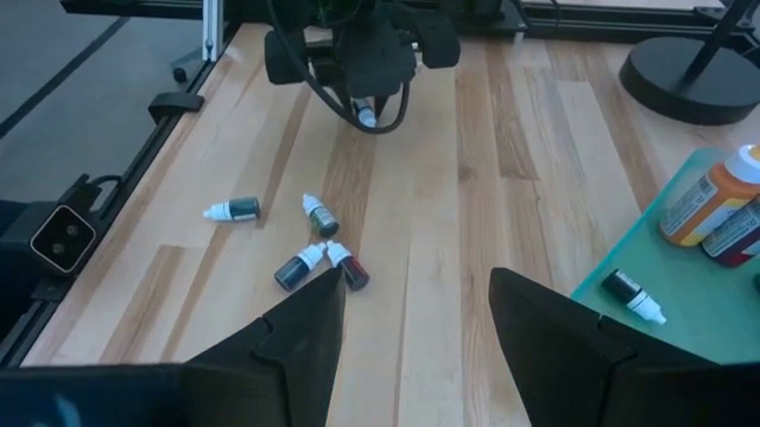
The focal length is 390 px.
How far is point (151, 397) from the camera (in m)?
0.036
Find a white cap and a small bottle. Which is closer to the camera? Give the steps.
White cap: at (312, 254), depth ≈ 32.0 cm
Small bottle: at (727, 187), depth ≈ 28.8 cm
Depths: 28.8 < 32.0
Closer to the camera: small bottle
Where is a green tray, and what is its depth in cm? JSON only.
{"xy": [705, 294], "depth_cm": 31.4}
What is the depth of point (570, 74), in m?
0.509
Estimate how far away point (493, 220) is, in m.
0.361
